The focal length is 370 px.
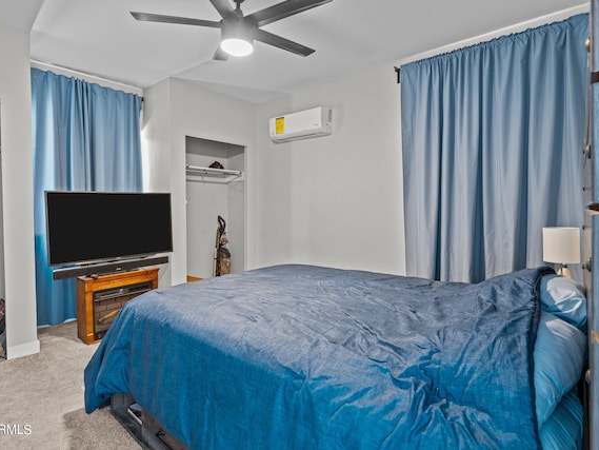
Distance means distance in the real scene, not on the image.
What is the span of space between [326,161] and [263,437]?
3348 mm

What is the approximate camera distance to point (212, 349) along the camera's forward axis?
58.9 inches

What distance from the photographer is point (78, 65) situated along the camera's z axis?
362 cm

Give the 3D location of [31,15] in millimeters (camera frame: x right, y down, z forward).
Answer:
(-2000, -1560, 2692)

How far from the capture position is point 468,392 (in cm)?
103

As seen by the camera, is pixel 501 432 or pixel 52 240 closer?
pixel 501 432

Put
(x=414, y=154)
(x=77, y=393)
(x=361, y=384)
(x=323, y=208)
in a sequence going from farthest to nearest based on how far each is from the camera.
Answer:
(x=323, y=208) > (x=414, y=154) > (x=77, y=393) > (x=361, y=384)

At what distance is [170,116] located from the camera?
4031mm

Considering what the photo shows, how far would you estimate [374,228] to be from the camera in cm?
388

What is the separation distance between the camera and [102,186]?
3.94 metres

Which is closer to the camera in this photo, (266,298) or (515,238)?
(266,298)

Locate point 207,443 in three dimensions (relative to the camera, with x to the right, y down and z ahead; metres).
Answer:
(-0.36, 0.86, 1.44)

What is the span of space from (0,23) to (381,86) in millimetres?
3313

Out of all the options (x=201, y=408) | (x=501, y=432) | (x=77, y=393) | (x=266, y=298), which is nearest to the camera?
(x=501, y=432)

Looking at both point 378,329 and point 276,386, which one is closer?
point 276,386

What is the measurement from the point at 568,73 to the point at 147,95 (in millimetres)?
4082

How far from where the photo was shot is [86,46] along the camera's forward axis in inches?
126

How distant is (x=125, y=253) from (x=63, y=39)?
198 cm

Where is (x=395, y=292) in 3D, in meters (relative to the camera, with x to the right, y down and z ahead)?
(0.58, 0.41, 2.22)

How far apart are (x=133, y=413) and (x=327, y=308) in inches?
51.8

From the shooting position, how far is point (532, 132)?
2.81 meters

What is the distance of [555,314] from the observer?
1.38 m

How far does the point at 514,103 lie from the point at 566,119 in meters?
0.38
